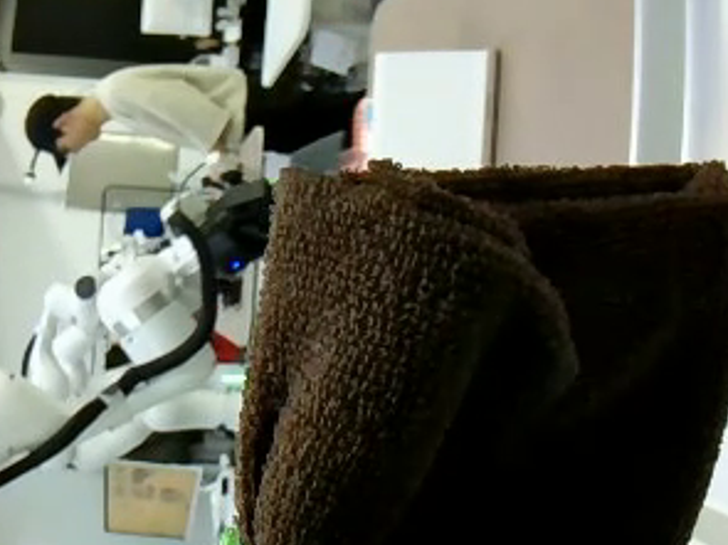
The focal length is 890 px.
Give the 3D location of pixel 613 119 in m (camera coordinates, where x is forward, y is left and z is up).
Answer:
(0.578, -0.166, 0.101)

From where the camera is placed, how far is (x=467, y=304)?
0.11m

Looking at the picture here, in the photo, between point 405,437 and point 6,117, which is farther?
point 6,117

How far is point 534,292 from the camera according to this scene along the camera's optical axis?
116mm

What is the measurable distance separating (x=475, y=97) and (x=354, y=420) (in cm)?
68.6

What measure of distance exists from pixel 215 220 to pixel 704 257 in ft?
3.35

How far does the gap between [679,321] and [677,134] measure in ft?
1.25

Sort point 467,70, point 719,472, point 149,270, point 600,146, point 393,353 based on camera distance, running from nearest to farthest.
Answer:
point 393,353 → point 719,472 → point 600,146 → point 467,70 → point 149,270

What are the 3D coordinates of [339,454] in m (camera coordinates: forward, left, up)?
(0.116, 0.003, -0.024)

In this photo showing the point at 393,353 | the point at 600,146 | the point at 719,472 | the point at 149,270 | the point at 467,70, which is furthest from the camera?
the point at 149,270

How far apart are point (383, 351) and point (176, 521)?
3.45 meters

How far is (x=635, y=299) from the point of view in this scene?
132mm

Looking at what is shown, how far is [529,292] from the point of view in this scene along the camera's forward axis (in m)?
0.12

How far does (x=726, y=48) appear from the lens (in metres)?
0.45

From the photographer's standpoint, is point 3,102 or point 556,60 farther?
point 3,102

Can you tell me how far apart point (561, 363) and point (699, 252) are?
0.103ft

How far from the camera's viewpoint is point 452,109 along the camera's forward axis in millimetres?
785

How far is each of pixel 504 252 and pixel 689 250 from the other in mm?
38

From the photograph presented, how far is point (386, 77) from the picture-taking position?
82.6cm

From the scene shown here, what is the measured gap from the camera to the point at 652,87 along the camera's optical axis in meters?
0.49

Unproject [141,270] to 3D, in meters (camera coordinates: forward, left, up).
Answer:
(1.138, 0.285, 0.004)

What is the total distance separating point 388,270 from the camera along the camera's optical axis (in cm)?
11.5

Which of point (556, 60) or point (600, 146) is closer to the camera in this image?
point (600, 146)
